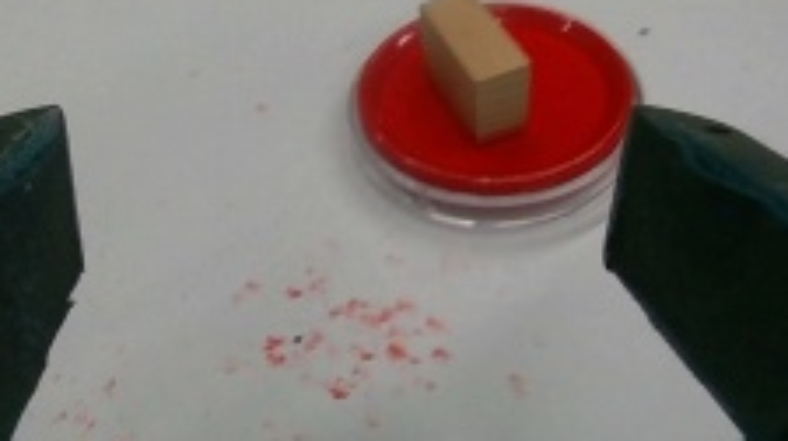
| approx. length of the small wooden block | 4 centimeters. |
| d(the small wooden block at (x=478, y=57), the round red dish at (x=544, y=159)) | 3 centimeters. |
